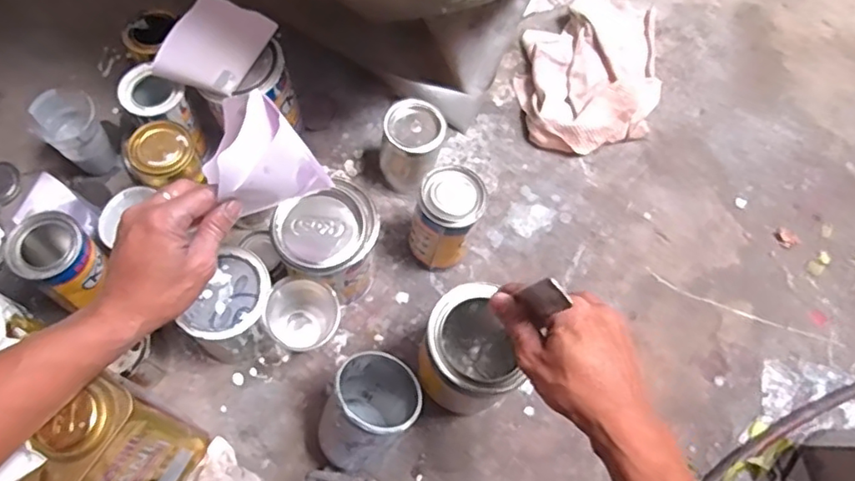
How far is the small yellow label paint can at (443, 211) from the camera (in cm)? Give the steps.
Edge pixels: (460, 166), (432, 269)
Real span ≈ 12.4 cm
Span in pixels = √((460 − 432)² + (269 − 166)²) = 107 px
Focal length ≈ 590 px
Distance from the camera = focal length × real span ÷ span in pixels = 590 × 12.4 ÷ 107 = 68.4 cm
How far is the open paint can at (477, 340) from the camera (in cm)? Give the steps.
Edge pixels: (473, 282), (473, 414)
Real span ≈ 13.8 cm
Span in pixels = 414 − 282 = 132 px
Distance from the camera = focal length × real span ÷ span in pixels = 590 × 13.8 ÷ 132 = 61.7 cm
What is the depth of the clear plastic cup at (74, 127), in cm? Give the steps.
Edge pixels: (51, 89), (91, 175)
Real span ≈ 12.0 cm
Span in pixels = √((91 − 51)² + (175 − 89)²) = 95 px
Distance from the camera = focal length × real span ÷ span in pixels = 590 × 12.0 ÷ 95 = 74.5 cm
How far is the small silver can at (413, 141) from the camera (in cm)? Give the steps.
Edge pixels: (411, 98), (411, 194)
Real span ≈ 12.0 cm
Span in pixels = 194 − 98 = 96 px
Distance from the camera = focal length × real span ÷ span in pixels = 590 × 12.0 ÷ 96 = 73.8 cm
